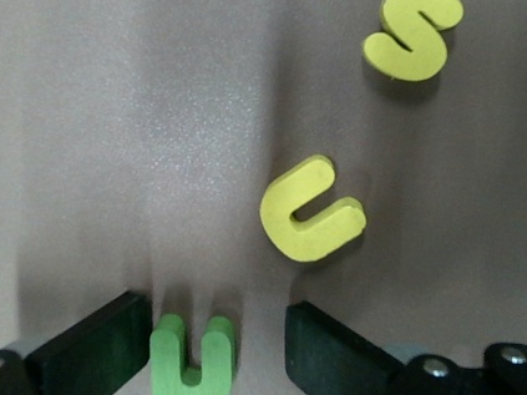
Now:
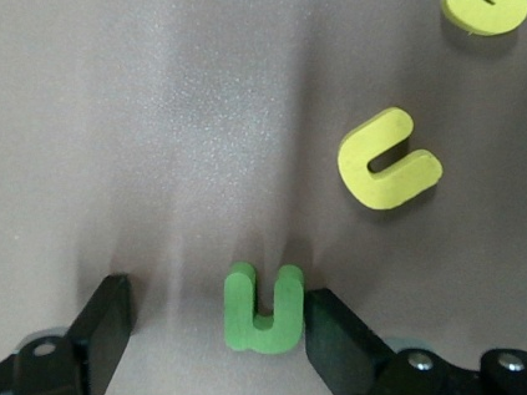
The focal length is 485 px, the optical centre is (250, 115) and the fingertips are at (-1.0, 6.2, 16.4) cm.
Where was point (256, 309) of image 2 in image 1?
[185, 364]
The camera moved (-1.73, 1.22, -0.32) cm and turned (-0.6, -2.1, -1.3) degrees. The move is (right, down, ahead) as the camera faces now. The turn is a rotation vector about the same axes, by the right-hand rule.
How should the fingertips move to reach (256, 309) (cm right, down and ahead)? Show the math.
Match in image 1: (185, 364)
Lens distortion: small
Corrected for the turn = (185, 364) rotated by (0.6, 2.1, 1.3) degrees = (198, 355)
Disparity in x = 198 - 256 = -58 px
Pixels from centre = 198 - 250 = -52 px
Depth = (focal length * move right - pixels from centre * move ahead) / disparity = (485 * (-1.73) - (-52) * (-0.32)) / (-58) = (-839.05 - 16.64) / (-58) = -855.69 / (-58) = 14.8 cm
Right of the camera = (x - centre x) * depth / focal length = (256 - 250) * 14.8 / 485 = 0.2 cm
Down from the camera = (y - centre y) * depth / focal length = (309 - 115) * 14.8 / 485 = 5.9 cm
Offset = (right, down, depth) - fingertips = (0.2, 5.9, 14.8) - (-1.0, 6.2, 16.4) = (1.2, -0.3, -1.6) cm
If I closed now, would that point be between the fingertips? yes
